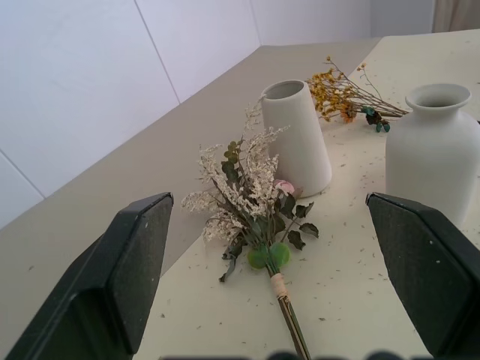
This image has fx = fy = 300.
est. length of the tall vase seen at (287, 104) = 0.148m
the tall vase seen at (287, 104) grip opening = 0.065m
